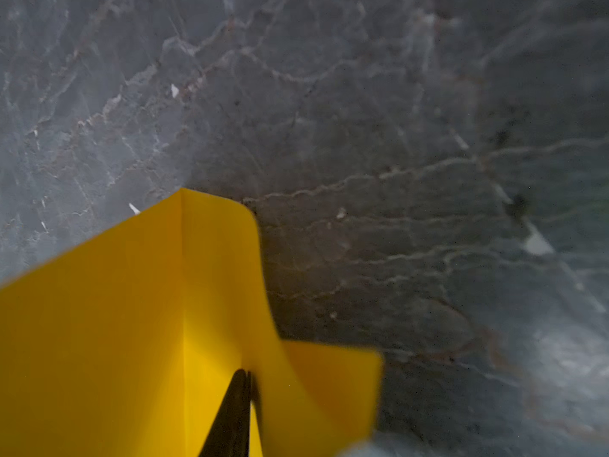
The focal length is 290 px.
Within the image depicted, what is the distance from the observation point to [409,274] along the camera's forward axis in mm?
72

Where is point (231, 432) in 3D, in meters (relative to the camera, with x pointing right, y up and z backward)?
(-0.017, -0.044, -0.066)

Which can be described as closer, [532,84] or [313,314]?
[532,84]

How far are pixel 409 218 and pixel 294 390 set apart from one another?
54 millimetres

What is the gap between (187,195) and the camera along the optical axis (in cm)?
8.9

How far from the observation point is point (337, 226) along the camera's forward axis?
75mm

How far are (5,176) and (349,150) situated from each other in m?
0.185

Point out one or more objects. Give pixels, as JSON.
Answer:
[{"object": "paper plane", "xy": [118, 336]}]

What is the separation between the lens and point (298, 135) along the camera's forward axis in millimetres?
71

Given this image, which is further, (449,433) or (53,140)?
(53,140)

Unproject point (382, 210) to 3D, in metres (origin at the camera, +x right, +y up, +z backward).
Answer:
(0.017, 0.004, -0.070)

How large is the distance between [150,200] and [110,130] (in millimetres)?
28

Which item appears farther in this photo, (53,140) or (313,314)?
(53,140)

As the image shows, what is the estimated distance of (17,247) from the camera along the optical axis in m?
0.151

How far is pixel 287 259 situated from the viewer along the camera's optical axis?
0.083 meters

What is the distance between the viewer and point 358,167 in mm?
69

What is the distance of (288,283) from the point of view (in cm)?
8.5

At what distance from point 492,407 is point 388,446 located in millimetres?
32
